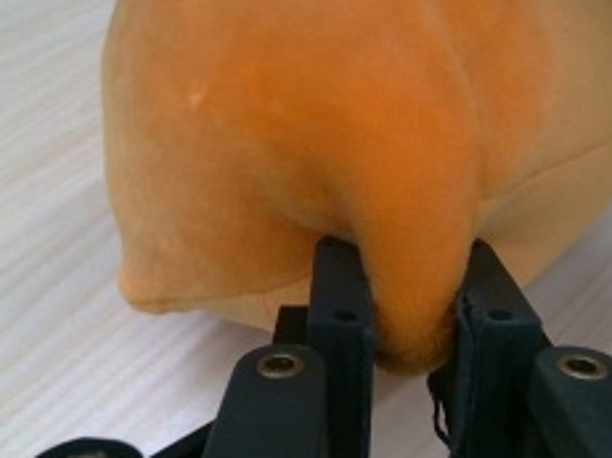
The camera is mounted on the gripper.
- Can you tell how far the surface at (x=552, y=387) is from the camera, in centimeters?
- 6.3 centimeters
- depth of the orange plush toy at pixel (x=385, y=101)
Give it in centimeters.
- 7.1 centimeters
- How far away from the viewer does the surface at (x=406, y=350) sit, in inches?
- 3.4 inches
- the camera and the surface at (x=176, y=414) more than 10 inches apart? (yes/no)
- no
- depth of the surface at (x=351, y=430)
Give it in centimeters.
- 7.7 centimeters
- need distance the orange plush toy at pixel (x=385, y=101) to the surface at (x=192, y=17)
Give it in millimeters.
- 30 millimeters
